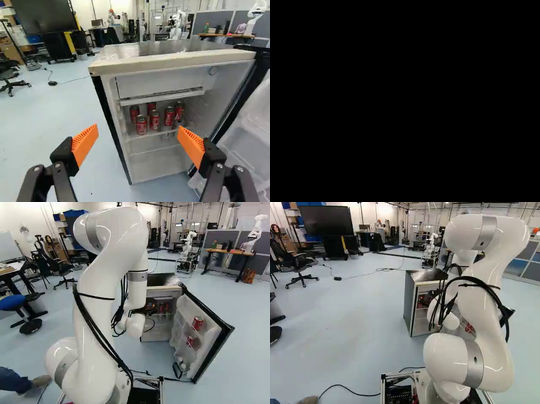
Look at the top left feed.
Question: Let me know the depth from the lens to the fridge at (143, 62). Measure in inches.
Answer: About 8.8 inches from the camera.

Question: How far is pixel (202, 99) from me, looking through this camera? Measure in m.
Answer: Around 0.484 meters.

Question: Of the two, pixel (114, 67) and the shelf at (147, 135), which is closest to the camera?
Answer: The closer one is pixel (114, 67).

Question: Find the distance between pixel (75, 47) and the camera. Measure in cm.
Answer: It's roughly 359.0 centimeters from the lens.

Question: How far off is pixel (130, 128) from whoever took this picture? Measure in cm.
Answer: I'd say 58.5 centimeters.

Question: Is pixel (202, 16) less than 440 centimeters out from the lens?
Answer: yes

